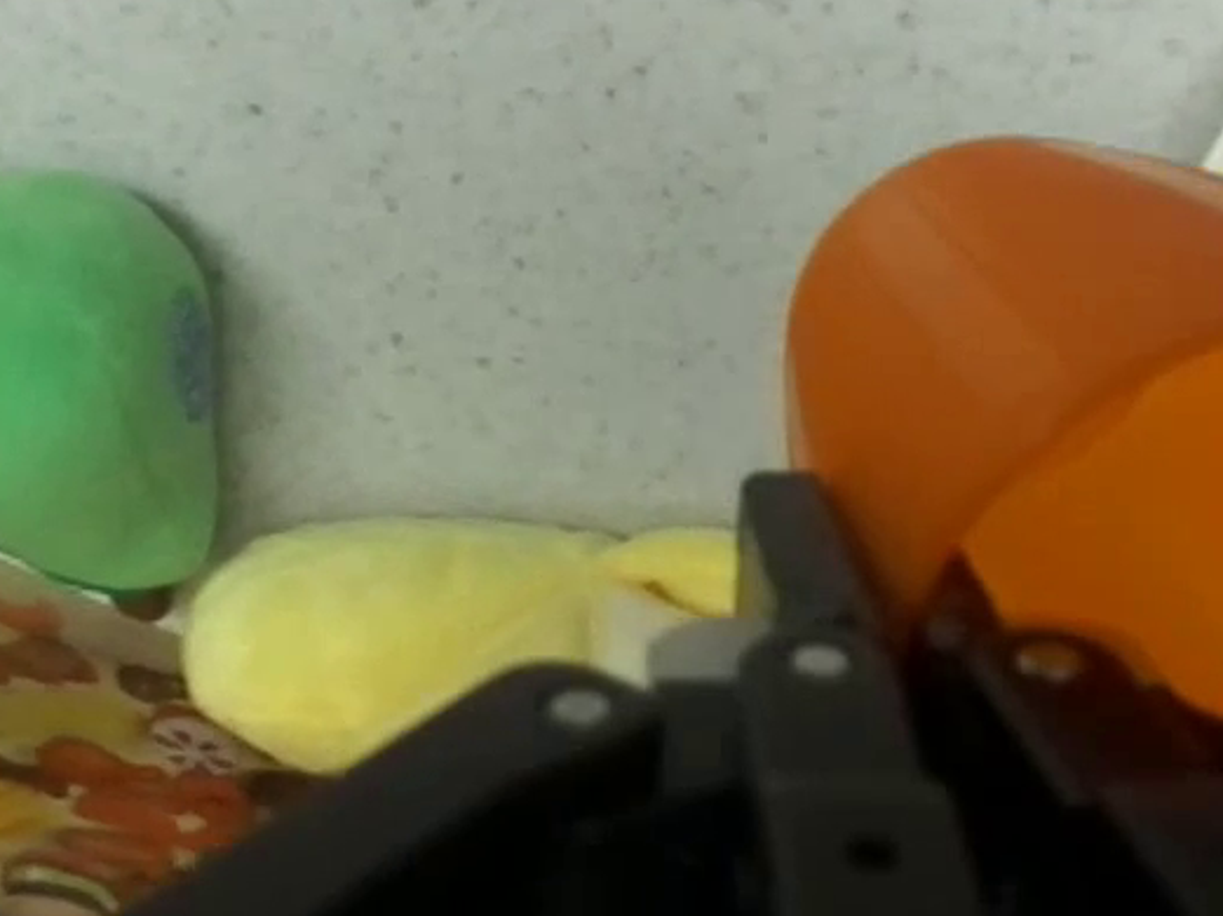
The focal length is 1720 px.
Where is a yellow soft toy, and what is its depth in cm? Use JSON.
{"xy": [365, 616], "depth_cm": 31.8}
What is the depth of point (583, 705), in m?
0.120
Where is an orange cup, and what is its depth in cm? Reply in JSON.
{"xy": [1179, 329], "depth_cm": 13.7}
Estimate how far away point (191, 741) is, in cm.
34.8
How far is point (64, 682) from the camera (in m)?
0.344
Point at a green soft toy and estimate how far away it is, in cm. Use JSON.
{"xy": [19, 306], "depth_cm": 27.6}
